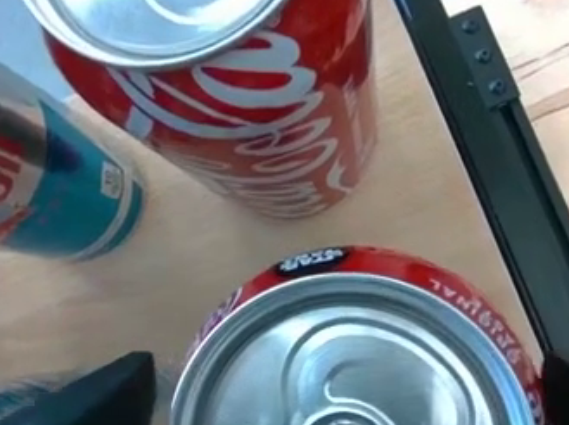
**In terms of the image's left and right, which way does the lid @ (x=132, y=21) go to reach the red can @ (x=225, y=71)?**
right

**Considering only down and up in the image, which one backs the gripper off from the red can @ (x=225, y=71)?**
down

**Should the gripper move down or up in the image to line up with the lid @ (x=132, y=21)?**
up

